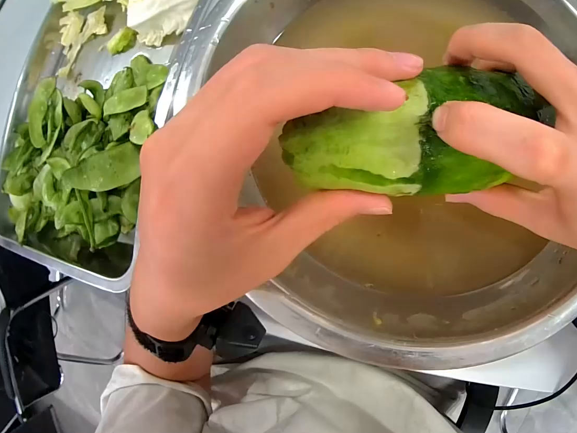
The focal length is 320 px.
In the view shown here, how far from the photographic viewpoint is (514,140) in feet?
0.253

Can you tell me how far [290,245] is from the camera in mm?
147

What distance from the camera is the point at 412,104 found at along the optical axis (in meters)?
0.111

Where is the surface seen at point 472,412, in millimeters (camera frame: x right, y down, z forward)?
(228, 251, 309)

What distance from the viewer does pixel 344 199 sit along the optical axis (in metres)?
0.141

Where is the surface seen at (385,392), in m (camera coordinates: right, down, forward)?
(0.087, 0.165, 0.262)

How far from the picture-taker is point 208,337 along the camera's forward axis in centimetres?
22.8

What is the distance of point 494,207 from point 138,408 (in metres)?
0.318

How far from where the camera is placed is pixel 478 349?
0.487ft

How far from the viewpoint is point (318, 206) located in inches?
5.58

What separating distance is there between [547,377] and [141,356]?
16.00 inches

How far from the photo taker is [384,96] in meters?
0.093

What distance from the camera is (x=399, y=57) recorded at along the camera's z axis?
107 millimetres

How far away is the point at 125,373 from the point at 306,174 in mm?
282

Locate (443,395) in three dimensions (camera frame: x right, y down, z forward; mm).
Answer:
(208, 247, 359)
